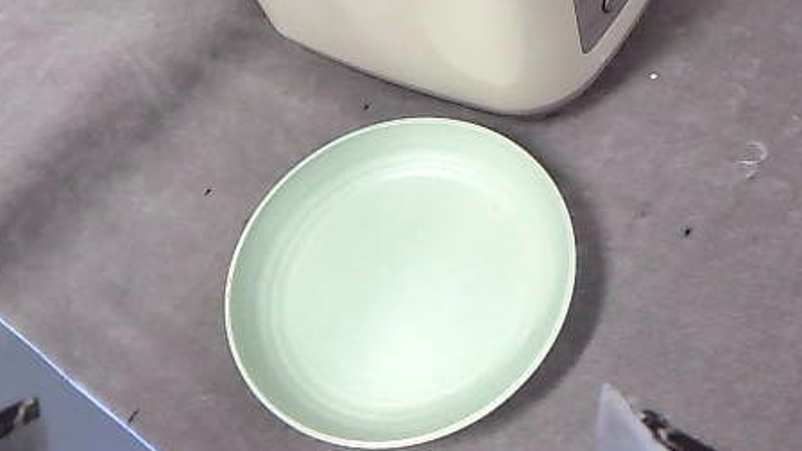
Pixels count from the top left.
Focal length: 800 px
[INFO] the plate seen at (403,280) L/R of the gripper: right
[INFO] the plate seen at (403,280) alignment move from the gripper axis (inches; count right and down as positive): (2, 4)
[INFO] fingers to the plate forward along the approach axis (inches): 12
